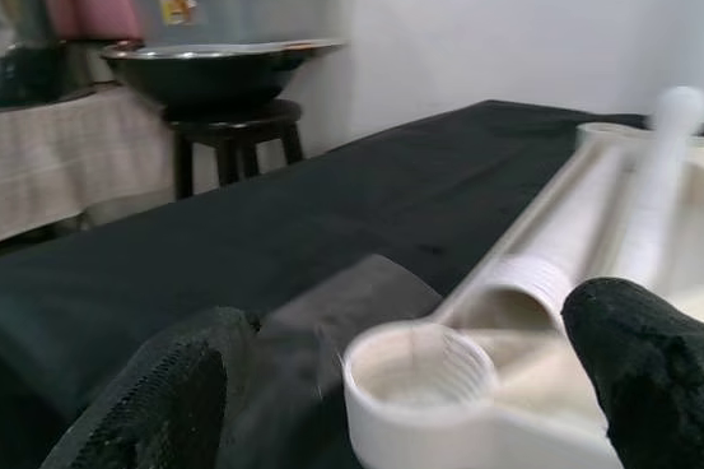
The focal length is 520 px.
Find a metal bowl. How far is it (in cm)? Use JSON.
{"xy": [200, 75], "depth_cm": 83.0}
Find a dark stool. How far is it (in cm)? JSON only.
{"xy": [234, 133], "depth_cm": 91.1}
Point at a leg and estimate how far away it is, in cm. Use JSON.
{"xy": [183, 148], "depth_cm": 98.6}
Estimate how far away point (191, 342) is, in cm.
7.7
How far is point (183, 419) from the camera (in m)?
0.07
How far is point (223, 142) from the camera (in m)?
0.91
